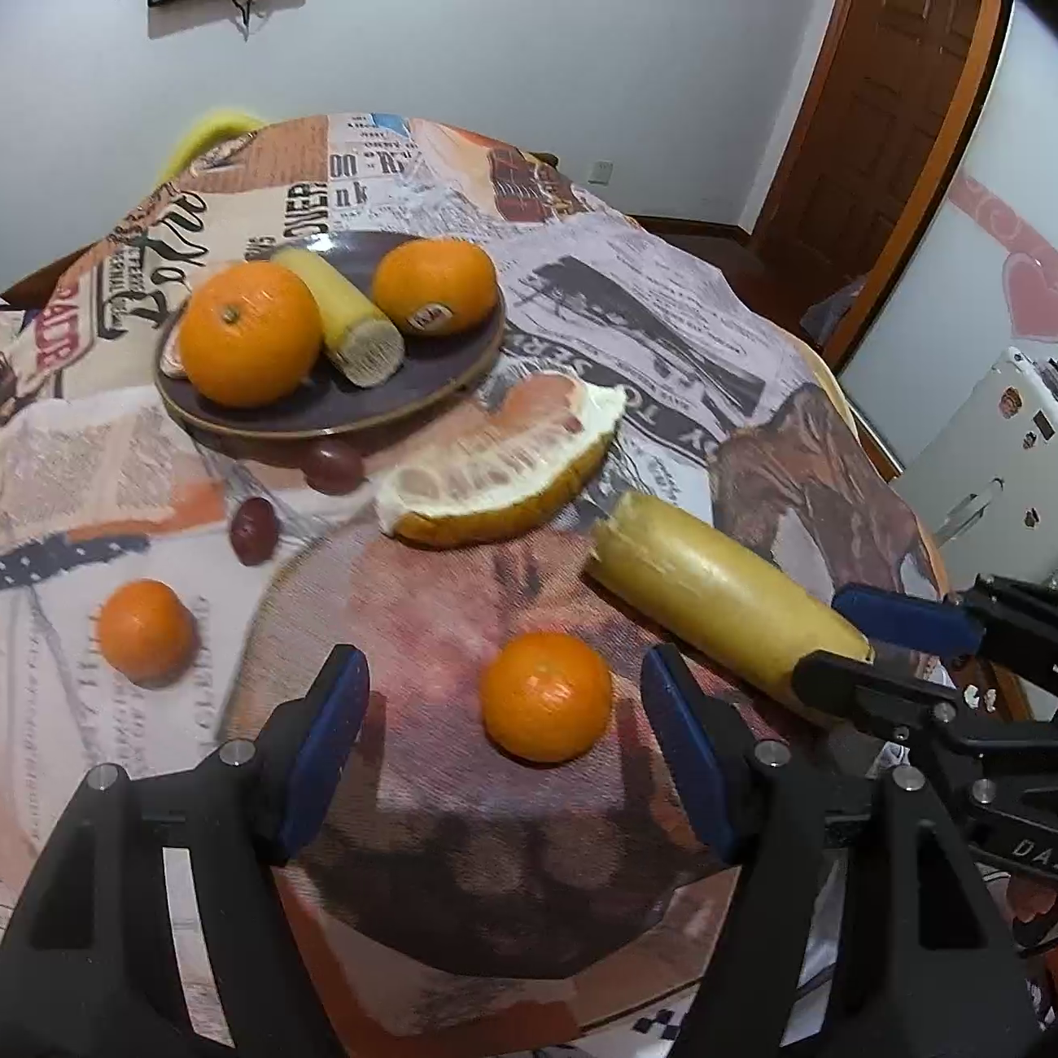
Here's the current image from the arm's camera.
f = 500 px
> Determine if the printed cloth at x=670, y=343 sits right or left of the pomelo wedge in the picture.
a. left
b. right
b
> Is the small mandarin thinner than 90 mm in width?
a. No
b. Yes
b
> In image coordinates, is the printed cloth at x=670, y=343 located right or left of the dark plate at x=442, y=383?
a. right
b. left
a
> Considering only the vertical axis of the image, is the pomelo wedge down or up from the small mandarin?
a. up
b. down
a
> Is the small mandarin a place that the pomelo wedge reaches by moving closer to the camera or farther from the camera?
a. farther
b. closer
b
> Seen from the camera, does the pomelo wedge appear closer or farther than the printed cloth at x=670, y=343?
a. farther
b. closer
b
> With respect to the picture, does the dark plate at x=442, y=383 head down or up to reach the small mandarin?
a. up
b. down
b
